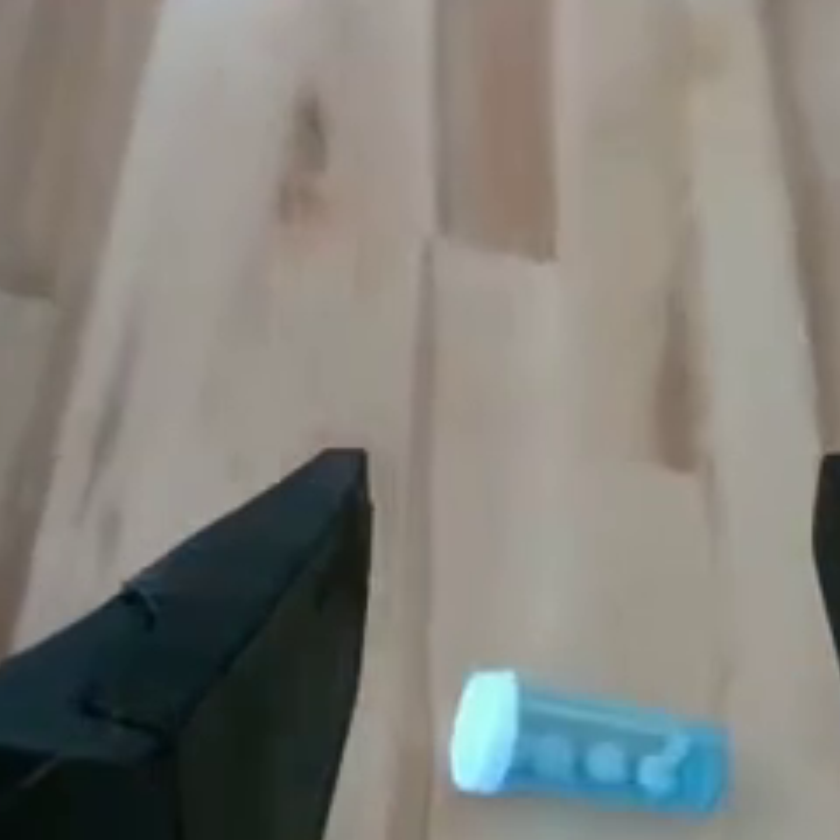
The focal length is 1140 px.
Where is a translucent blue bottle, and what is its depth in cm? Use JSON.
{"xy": [610, 754], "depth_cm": 27.3}
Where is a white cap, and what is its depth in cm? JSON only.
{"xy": [484, 736], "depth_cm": 26.7}
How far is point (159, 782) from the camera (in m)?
0.055
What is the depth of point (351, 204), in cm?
34.1
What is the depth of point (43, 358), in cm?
28.7
